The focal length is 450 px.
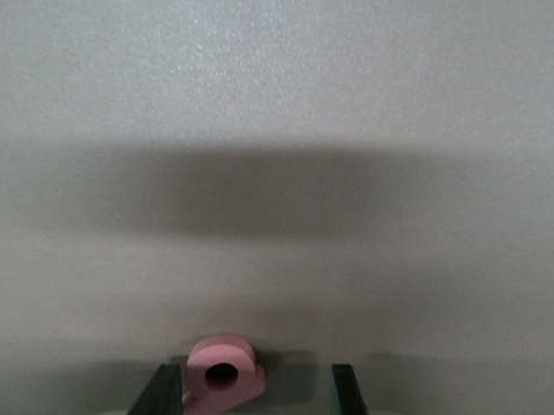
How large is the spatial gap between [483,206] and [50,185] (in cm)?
14.5

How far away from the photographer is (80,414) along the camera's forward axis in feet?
0.536

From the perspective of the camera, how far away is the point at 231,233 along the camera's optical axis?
0.152 metres

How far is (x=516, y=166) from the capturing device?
151mm

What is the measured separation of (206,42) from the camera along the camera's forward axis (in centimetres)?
13.9

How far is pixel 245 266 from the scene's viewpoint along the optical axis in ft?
0.506

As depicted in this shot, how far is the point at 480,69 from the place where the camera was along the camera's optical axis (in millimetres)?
144

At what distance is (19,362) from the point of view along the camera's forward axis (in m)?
0.158

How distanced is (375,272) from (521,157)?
0.063m

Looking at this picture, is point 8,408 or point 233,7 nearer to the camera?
point 233,7

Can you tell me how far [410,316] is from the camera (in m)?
0.161

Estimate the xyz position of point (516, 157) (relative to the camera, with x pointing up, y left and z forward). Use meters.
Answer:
(0.017, -0.081, 0.150)

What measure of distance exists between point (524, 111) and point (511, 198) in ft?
0.097

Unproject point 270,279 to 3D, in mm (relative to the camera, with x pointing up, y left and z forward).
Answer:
(-25, 2, 155)

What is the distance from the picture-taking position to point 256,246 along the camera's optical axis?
0.153 m

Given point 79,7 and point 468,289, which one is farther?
point 468,289

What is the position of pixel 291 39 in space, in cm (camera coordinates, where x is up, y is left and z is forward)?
(5.2, -0.5, 14.0)

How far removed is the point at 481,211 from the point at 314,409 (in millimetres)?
95

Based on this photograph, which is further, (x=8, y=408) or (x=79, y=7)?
(x=8, y=408)

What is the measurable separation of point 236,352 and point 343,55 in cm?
10.4
